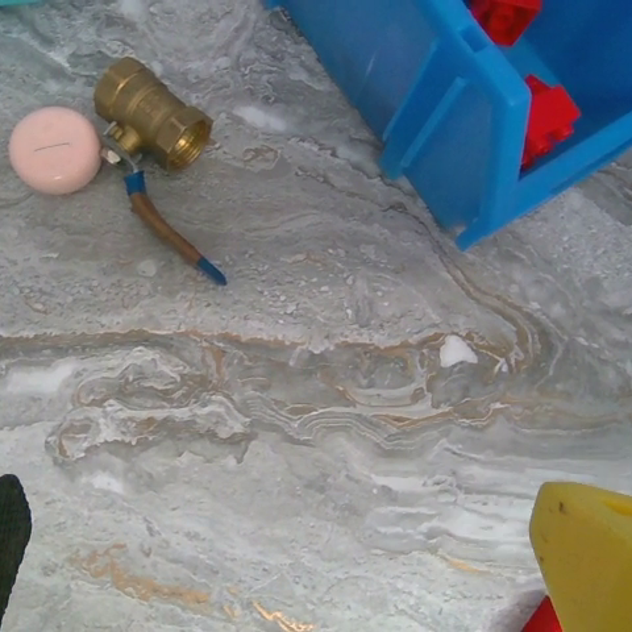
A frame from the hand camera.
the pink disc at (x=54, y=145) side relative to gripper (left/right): left
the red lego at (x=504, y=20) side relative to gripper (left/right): right
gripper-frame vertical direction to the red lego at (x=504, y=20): up
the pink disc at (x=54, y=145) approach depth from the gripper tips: 9 inches
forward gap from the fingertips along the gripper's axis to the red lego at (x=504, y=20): 12 inches
